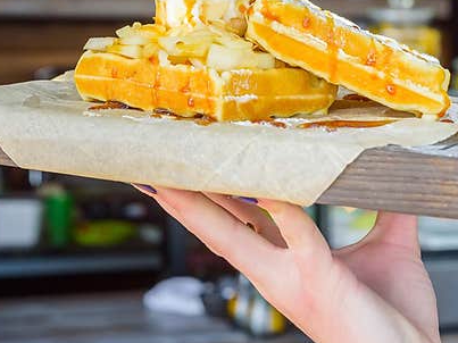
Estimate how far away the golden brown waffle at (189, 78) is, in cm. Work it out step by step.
Edges: (76, 63), (337, 91)
Physical size ≈ 20.4 cm
Apparent size = √((337 − 76)² + (91 − 63)²) = 262 px
Focal length ≈ 1220 px
Depth = focal length × physical size / apparent size = 1220 × 20.4 / 262 = 95.0 cm
